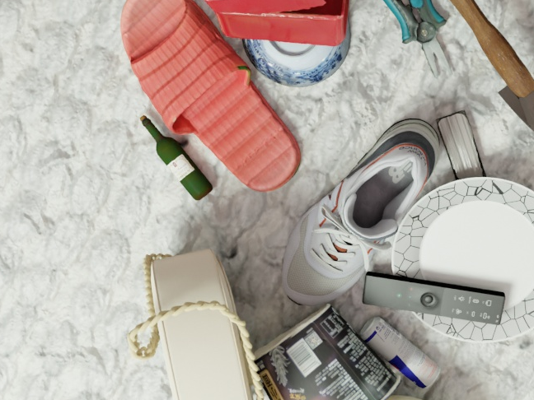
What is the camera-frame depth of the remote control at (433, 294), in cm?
81.0
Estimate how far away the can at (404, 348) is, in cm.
83.2
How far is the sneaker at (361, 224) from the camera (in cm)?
75.8
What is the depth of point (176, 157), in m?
0.79
